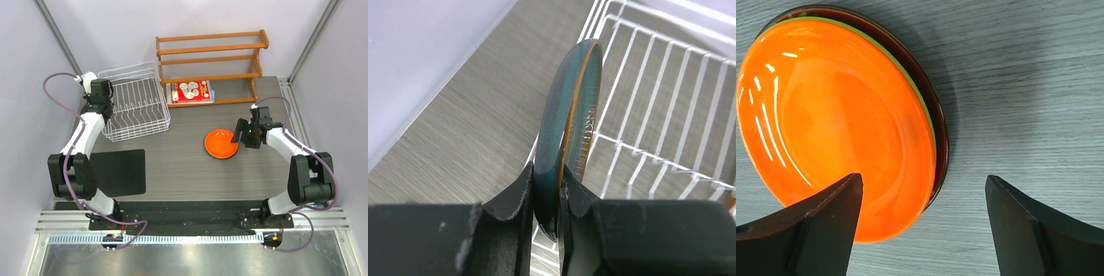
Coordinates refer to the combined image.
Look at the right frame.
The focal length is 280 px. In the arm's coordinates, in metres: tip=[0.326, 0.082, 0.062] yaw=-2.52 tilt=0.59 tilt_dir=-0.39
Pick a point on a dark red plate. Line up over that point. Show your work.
Dark red plate: pixel (939, 121)
Spot straight below the gripper: (931, 168)
Offset right in the picture ≈ 0.001 m
Offset up in the picture ≈ 0.025 m
Picture right, in the arm's axes = (cos(yaw), sin(yaw)) = (cos(-2.52), sin(-2.52)) = (-0.813, -0.582)
Picture up, in the arm's axes = (-sin(yaw), cos(yaw)) = (0.582, -0.813)
Move = offset right × picture right + offset up × picture up = 0.001 × (-0.813, -0.582) + 0.025 × (0.582, -0.813) = (0.014, -0.021) m
New position = tip + move = (0.326, 0.082) + (0.014, -0.021) = (0.340, 0.061) m
Length of the move = √(0.014² + (-0.021)²) = 0.025 m
Lined up before the move (within 0.02 m)? 0.025 ≥ 0.02, so no
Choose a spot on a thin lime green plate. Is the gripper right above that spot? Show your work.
Thin lime green plate: pixel (916, 92)
Spot straight below the gripper: (931, 168)
Offset right in the picture ≈ -0.009 m
Offset up in the picture ≈ 0.043 m
Picture right, in the arm's axes = (cos(yaw), sin(yaw)) = (cos(-2.52), sin(-2.52)) = (-0.813, -0.582)
Picture up, in the arm's axes = (-sin(yaw), cos(yaw)) = (0.582, -0.813)
Move = offset right × picture right + offset up × picture up = -0.009 × (-0.813, -0.582) + 0.043 × (0.582, -0.813) = (0.032, -0.030) m
New position = tip + move = (0.326, 0.082) + (0.032, -0.030) = (0.358, 0.052) m
Length of the move = √(0.032² + (-0.030)²) = 0.044 m
Lined up (within 0.02 m)? 0.044 ≥ 0.02, so no
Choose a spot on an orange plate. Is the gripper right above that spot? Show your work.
Orange plate: pixel (833, 124)
Spot straight below the gripper: (931, 168)
Offset right in the picture ≈ -0.077 m
Offset up in the picture ≈ 0.012 m
Picture right, in the arm's axes = (cos(yaw), sin(yaw)) = (cos(-2.52), sin(-2.52)) = (-0.813, -0.582)
Picture up, in the arm's axes = (-sin(yaw), cos(yaw)) = (0.582, -0.813)
Move = offset right × picture right + offset up × picture up = -0.077 × (-0.813, -0.582) + 0.012 × (0.582, -0.813) = (0.070, 0.035) m
New position = tip + move = (0.326, 0.082) + (0.070, 0.035) = (0.396, 0.117) m
Length of the move = √(0.070² + 0.035²) = 0.078 m
Lined up (within 0.02 m)? 0.078 ≥ 0.02, so no
